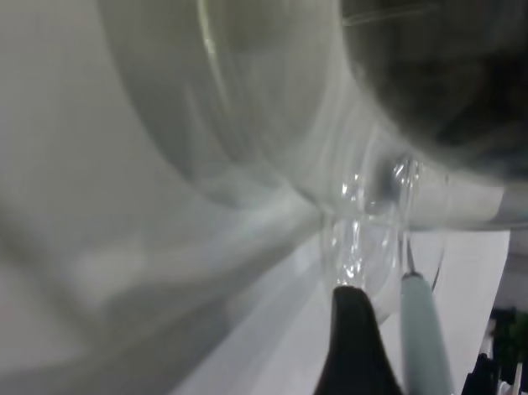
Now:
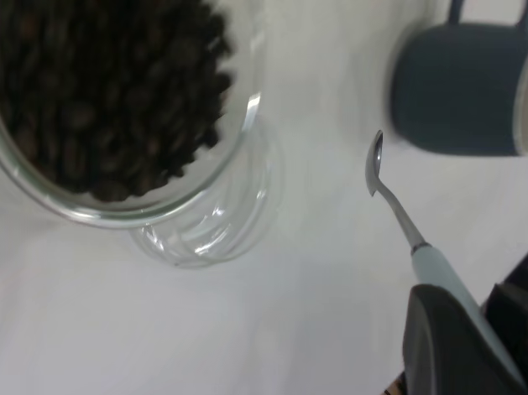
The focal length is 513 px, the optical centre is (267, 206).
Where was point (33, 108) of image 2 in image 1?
moved
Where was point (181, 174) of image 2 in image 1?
out of view
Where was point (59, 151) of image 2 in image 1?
moved
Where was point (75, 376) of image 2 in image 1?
out of view
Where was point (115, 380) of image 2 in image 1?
out of view
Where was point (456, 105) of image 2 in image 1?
out of view
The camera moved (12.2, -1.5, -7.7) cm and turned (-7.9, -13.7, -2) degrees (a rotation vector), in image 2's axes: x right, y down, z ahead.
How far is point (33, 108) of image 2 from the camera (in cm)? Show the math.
In image 1: it moved, so can't triangulate
Depth ≈ 12.9 cm
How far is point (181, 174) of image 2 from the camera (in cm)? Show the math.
In image 1: out of view, so can't triangulate
Depth ≈ 16.8 cm
